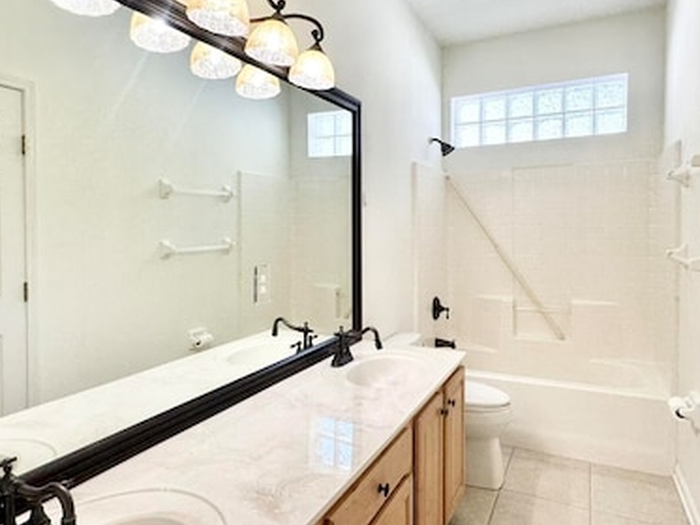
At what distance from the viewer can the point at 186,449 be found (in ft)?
4.07

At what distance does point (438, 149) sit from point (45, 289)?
9.93ft

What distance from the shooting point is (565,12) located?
3106 mm

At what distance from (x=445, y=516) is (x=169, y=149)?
68.1 inches

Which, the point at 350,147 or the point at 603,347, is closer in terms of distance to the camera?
the point at 350,147

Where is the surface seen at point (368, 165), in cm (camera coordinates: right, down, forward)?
(9, -52, 249)

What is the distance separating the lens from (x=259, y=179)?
1.77 meters

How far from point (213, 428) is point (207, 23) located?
1.18m

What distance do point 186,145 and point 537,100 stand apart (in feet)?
9.57

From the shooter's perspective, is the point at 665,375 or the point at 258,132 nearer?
the point at 258,132

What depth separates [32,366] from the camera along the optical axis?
104 centimetres

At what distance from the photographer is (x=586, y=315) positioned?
11.1 feet

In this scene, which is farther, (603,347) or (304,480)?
(603,347)

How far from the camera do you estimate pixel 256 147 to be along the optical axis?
1.74m

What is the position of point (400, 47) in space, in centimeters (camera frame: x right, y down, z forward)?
(31, -133, 287)

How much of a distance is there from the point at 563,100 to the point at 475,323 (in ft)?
5.78

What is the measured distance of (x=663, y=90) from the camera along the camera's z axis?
3117 millimetres

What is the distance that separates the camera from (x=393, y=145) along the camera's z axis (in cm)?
280

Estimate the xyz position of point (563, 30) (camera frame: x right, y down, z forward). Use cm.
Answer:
(150, -164, 332)

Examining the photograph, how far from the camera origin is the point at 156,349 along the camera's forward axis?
134 cm

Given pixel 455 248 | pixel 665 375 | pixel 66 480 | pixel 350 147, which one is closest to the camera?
pixel 66 480

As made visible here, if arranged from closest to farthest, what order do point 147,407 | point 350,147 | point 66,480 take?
1. point 66,480
2. point 147,407
3. point 350,147

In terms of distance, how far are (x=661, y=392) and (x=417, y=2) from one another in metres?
2.77
